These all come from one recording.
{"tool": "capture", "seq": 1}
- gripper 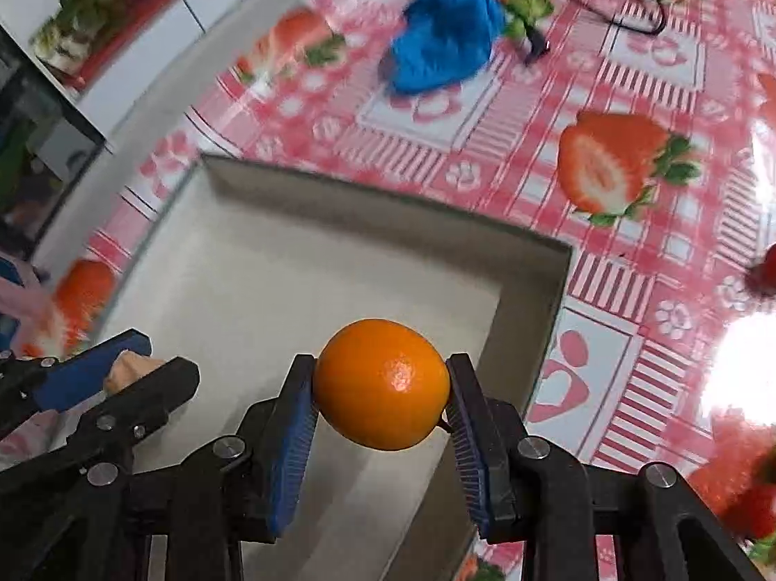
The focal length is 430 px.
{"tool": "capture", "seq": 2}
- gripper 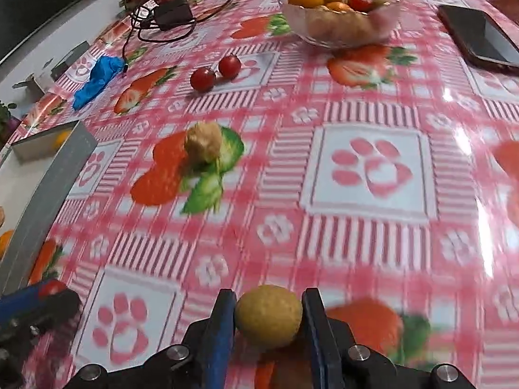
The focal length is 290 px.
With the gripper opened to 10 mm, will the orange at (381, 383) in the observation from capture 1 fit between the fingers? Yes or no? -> No.
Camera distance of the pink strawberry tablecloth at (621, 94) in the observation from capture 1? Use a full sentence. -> Along the camera's viewing axis, the pink strawberry tablecloth at (621, 94) in the observation from capture 1 is 221 mm out.
